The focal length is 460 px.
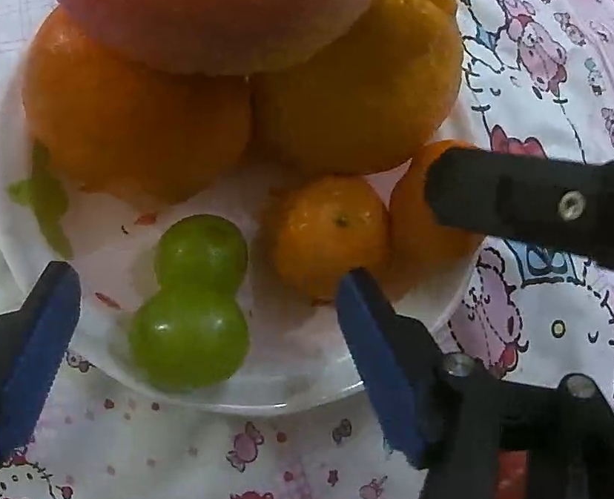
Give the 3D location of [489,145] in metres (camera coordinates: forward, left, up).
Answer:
(0.227, -0.099, 0.050)

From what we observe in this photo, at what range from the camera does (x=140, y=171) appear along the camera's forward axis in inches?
5.15

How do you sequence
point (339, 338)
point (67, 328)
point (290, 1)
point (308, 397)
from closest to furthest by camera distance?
point (290, 1)
point (67, 328)
point (308, 397)
point (339, 338)

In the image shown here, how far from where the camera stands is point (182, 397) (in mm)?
130

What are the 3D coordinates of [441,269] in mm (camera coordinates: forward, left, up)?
(172, -52, -9)

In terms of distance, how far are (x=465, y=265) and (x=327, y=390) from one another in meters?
0.071

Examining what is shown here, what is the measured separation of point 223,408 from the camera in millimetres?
133

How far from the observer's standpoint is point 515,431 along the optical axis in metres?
0.079

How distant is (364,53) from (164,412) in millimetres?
134

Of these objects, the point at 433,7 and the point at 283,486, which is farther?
the point at 283,486

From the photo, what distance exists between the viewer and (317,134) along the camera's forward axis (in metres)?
0.147

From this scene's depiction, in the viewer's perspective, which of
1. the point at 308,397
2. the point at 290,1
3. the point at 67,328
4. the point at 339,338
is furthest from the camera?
the point at 339,338

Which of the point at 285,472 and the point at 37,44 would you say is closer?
the point at 37,44

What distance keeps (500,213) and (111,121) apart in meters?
0.104

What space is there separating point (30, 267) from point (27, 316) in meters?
0.051

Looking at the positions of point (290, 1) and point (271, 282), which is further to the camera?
point (271, 282)

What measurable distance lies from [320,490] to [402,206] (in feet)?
0.363

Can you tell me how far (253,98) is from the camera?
0.145 metres

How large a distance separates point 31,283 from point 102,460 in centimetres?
6.8

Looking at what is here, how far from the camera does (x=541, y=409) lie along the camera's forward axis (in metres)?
0.078

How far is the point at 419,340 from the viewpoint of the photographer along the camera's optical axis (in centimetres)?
9.7

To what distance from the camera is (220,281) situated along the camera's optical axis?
0.147 m

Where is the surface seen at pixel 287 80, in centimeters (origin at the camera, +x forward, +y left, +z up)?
(13.5, 0.5, 5.2)
